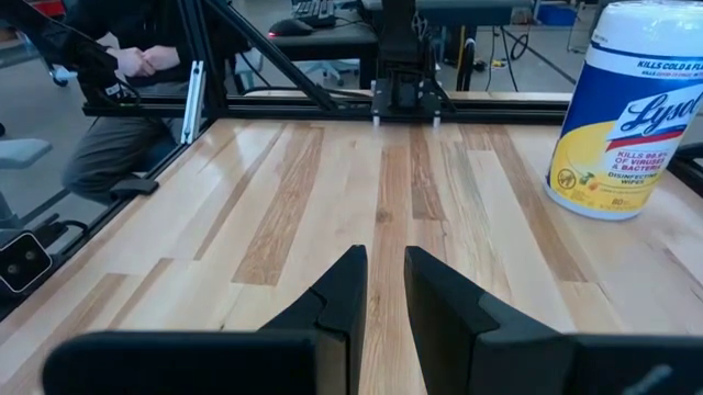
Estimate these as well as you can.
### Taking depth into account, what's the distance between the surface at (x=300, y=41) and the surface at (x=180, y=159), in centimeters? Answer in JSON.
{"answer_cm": 61.1}

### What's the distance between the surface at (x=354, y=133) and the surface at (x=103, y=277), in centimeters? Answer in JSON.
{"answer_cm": 41.7}

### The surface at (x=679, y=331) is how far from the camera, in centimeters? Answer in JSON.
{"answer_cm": 28.9}

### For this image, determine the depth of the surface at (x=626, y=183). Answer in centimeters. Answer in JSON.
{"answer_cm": 37.5}

